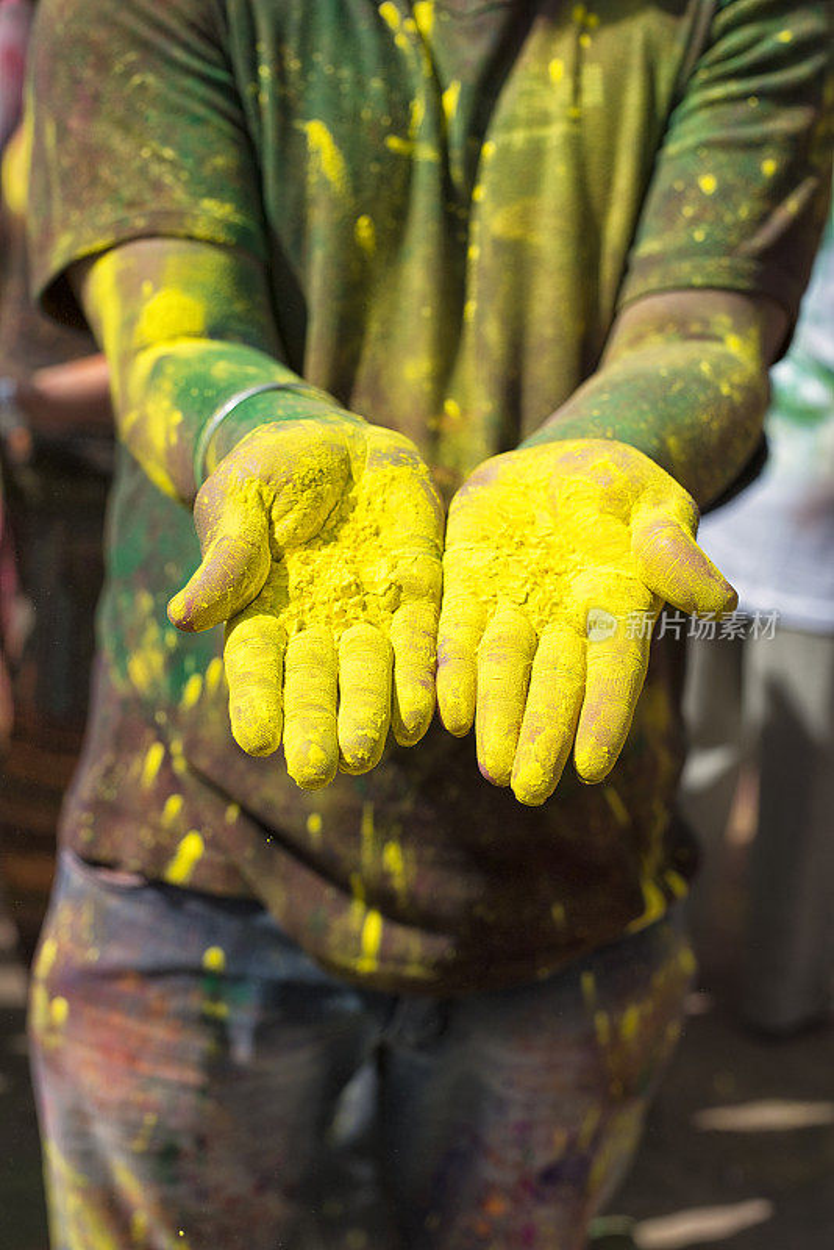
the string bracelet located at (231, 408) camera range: 928 millimeters
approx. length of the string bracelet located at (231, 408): 62 millimeters
